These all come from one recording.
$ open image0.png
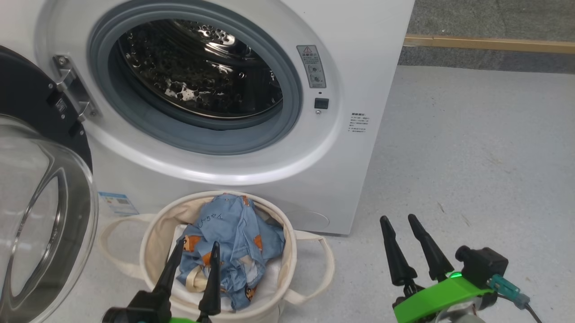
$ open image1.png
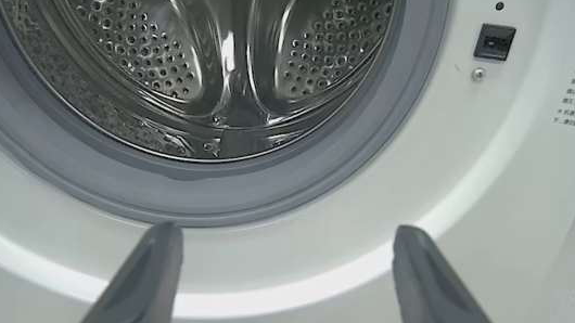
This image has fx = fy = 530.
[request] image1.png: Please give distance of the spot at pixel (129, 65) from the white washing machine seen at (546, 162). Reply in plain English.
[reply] I get 0.532 m.
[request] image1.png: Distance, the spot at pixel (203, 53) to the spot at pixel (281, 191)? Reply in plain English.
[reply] My estimate is 0.360 m.
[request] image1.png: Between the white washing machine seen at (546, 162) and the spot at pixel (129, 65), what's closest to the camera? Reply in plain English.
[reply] Closer: the white washing machine seen at (546, 162)
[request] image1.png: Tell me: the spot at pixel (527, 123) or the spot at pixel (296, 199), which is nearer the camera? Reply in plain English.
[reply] The spot at pixel (527, 123) is the nearer one.
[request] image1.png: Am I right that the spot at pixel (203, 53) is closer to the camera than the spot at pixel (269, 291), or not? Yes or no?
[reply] no
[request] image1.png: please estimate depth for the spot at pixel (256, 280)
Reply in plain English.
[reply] The depth is 0.451 m.
